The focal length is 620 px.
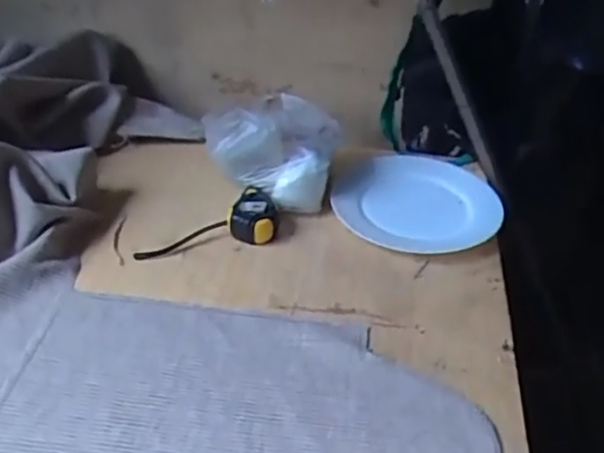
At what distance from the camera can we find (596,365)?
5.851 ft

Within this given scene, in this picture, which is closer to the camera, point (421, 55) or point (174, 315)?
point (174, 315)

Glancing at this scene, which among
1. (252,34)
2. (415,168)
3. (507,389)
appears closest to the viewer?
(507,389)

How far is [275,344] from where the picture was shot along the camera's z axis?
69.5 centimetres

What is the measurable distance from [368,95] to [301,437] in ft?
2.40

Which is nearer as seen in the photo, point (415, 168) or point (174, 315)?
point (174, 315)

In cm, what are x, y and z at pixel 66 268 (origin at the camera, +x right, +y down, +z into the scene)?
(-29.5, 5.2, 77.5)

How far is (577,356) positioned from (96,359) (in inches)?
59.39

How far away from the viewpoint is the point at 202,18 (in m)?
1.22

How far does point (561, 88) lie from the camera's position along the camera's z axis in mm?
1000

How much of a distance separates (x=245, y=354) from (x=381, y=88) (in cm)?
64.6

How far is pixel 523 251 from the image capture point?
1504mm

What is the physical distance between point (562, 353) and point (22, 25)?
160.3cm

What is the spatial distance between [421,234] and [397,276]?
0.282 ft

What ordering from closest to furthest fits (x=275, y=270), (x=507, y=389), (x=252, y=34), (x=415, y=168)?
(x=507, y=389), (x=275, y=270), (x=415, y=168), (x=252, y=34)

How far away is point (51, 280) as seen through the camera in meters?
0.75

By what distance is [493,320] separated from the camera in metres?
0.75

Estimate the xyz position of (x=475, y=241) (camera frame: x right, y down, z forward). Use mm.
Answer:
(235, 20, 836)

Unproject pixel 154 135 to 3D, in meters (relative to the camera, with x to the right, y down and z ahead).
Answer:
(-0.244, -0.151, 1.029)

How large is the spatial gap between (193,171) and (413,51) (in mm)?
392

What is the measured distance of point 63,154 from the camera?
2.716 feet

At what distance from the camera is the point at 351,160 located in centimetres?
99.2

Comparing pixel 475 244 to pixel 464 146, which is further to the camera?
pixel 464 146
